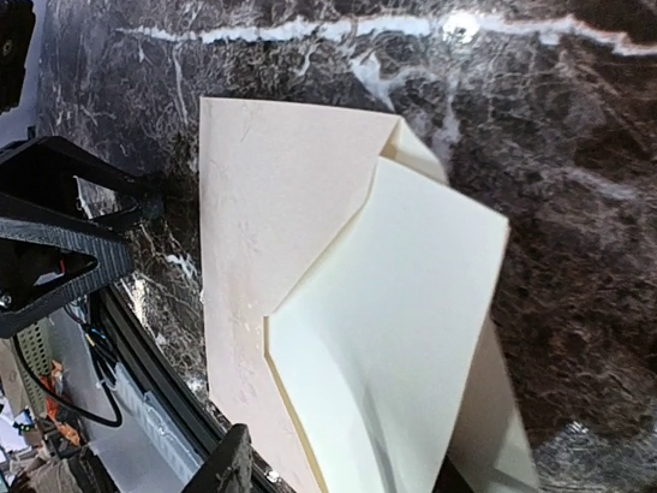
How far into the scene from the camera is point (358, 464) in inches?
5.74

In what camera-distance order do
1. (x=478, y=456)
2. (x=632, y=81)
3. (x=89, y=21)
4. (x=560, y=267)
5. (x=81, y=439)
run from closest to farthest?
(x=632, y=81)
(x=560, y=267)
(x=478, y=456)
(x=89, y=21)
(x=81, y=439)

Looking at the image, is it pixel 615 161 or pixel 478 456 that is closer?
pixel 615 161

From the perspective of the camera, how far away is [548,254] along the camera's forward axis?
3.51 inches

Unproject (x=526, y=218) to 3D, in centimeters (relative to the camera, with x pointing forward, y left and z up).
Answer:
(9.1, -4.8, 0.7)

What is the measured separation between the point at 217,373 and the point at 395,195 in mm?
141

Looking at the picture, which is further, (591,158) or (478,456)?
(478,456)

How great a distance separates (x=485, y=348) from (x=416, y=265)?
0.031 meters

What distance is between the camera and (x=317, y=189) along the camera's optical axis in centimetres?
13.2

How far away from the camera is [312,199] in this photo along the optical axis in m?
0.134

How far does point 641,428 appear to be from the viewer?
78 mm

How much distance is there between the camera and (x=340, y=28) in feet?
0.367

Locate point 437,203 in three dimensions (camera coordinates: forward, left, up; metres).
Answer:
(0.106, -0.029, 0.011)

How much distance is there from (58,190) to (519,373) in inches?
8.51

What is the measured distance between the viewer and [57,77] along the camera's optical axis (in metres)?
0.316

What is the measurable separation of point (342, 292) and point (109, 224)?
13.5cm

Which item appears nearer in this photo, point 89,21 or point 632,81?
point 632,81

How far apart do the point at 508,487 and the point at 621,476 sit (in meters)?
0.037

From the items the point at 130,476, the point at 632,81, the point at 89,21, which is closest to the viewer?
the point at 632,81

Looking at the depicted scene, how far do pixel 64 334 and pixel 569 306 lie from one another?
58.4cm

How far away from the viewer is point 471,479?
4.54 inches

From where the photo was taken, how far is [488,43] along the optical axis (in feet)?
0.283

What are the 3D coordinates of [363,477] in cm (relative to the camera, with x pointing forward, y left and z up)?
(14.5, -1.4, -9.1)
